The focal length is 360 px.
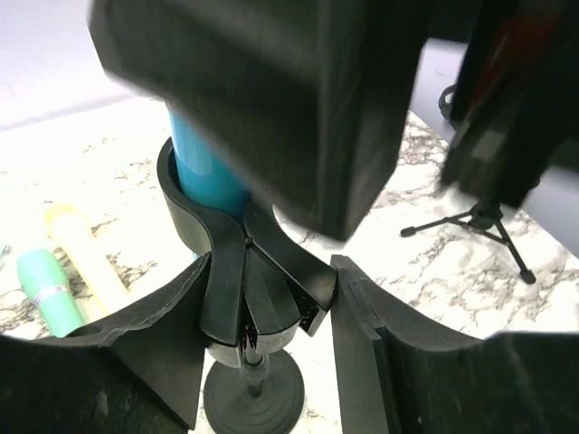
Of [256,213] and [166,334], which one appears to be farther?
[256,213]

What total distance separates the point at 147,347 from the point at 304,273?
0.059 m

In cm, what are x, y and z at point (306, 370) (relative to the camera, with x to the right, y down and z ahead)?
(1.7, 17.4, 41.2)

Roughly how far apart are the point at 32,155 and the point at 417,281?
608mm

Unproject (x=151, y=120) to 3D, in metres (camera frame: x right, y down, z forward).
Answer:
(-0.245, -0.175, 0.614)

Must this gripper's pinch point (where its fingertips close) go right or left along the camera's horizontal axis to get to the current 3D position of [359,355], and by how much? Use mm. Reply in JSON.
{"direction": "right", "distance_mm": 24}

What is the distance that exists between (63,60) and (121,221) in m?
0.272

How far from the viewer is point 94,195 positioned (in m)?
0.513

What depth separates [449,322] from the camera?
466 millimetres

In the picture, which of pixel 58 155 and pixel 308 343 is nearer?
pixel 308 343

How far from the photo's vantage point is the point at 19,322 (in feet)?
1.325

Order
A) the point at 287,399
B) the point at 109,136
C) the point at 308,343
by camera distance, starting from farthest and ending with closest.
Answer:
1. the point at 109,136
2. the point at 308,343
3. the point at 287,399

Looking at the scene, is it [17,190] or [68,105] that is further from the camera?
[68,105]

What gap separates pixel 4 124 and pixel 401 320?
2.282 ft

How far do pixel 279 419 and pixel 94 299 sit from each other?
260 millimetres

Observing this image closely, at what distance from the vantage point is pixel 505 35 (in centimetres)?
4.7

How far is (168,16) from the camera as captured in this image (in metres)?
0.063

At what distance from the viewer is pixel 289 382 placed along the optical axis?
1.294 ft

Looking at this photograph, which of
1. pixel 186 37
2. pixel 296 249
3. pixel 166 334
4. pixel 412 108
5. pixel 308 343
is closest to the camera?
pixel 186 37

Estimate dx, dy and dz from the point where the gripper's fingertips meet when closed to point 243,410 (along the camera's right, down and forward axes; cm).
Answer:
(-4.4, 18.1, 22.2)

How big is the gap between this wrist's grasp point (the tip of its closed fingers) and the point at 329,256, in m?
0.359

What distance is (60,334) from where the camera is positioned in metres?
0.376

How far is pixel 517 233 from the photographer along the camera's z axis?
0.566m

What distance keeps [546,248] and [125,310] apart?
0.647m

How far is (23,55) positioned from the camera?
1.648ft

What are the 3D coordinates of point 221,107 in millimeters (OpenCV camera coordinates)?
(-13, -20, 63)

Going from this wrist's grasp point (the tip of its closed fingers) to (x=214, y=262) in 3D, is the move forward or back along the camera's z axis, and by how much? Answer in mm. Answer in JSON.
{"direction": "back", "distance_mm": 27}
